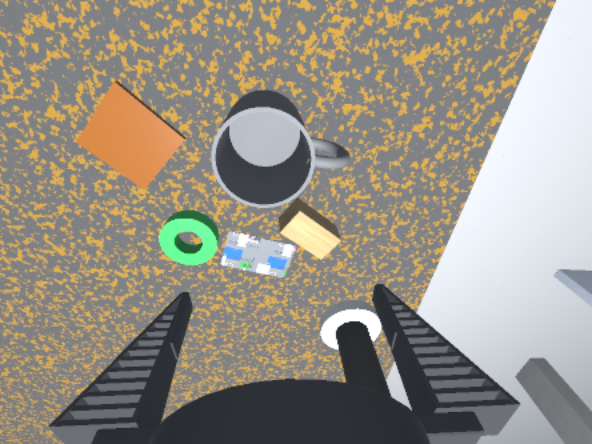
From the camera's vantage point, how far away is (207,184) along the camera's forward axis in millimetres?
324

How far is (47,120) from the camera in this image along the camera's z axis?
278mm

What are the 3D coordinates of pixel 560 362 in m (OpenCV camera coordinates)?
(1.780, 0.945, 2.064)

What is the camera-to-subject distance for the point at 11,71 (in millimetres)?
256

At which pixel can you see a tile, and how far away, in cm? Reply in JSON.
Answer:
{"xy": [130, 136], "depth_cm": 28.6}

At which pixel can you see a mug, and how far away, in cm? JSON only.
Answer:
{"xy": [268, 151], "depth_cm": 30.7}

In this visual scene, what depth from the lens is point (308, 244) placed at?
1.097ft

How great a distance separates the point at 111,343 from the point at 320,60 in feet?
1.572

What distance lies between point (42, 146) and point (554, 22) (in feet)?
4.789

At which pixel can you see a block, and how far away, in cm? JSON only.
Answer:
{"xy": [308, 228], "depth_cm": 32.4}

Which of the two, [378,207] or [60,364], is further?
[60,364]

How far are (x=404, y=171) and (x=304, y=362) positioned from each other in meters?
0.349

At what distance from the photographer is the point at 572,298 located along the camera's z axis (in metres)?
1.743

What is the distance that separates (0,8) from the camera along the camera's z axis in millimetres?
234

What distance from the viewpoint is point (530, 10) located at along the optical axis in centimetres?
26.9

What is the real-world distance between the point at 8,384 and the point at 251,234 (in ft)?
1.662

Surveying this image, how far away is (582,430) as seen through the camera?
1682 mm

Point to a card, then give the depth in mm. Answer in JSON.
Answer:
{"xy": [258, 254], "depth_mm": 376}

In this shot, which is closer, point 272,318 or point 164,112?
point 164,112

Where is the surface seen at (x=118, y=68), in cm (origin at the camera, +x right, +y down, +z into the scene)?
(-15.9, -13.7, 26.2)

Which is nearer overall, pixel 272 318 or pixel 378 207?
pixel 378 207
